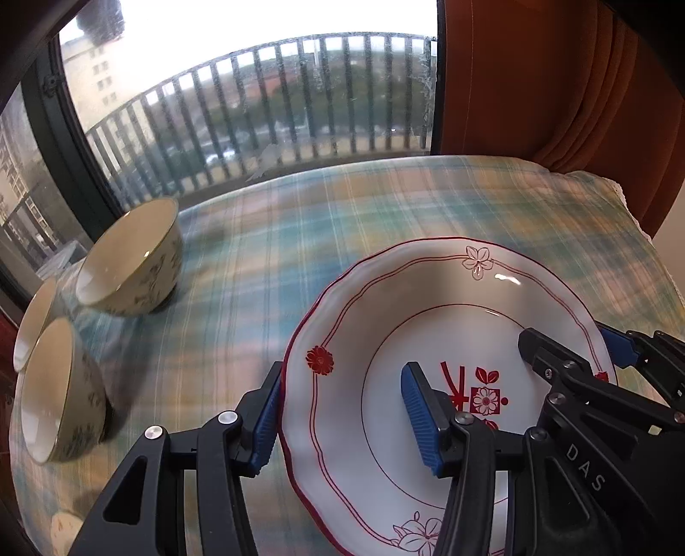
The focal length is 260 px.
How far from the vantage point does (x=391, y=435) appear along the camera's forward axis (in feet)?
0.355

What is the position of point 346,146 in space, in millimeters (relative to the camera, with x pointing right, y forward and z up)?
(2, 433, 284)

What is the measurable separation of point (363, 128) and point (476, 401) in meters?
0.465

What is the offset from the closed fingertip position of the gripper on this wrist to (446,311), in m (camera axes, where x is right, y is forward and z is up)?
(0.057, 0.010, 0.028)

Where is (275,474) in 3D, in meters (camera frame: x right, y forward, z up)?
(-0.042, 0.128, -0.105)

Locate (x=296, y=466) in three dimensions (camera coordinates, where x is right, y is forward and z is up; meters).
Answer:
(-0.017, 0.079, -0.060)

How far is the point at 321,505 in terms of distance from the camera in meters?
0.070

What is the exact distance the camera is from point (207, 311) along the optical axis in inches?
7.83

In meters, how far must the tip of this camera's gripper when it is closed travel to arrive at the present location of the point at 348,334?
0.021

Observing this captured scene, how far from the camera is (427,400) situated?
8.6cm

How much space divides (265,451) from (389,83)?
501 millimetres

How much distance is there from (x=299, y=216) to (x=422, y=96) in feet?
1.127

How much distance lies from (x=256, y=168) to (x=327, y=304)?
0.441 m

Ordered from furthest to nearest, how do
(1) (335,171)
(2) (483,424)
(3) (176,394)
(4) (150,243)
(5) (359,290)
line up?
(1) (335,171)
(4) (150,243)
(3) (176,394)
(5) (359,290)
(2) (483,424)

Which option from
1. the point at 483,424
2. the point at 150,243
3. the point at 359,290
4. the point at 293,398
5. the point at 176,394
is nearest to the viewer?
the point at 483,424

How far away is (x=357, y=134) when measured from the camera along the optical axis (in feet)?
1.363

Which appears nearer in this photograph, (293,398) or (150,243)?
(293,398)

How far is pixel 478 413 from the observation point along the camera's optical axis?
0.368 ft

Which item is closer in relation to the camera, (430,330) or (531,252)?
(430,330)

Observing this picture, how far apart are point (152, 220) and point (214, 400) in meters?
0.185

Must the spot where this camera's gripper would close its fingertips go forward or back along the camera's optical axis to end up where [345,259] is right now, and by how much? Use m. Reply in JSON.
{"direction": "forward", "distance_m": 0.089}

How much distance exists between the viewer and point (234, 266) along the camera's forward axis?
22.5 centimetres

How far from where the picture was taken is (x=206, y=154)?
1.289 ft

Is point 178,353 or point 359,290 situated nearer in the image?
point 359,290

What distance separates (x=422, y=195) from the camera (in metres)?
0.265

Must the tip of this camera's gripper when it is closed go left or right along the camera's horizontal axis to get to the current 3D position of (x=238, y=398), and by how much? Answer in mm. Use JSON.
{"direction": "left", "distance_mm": 71}

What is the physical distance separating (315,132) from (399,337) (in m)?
0.425
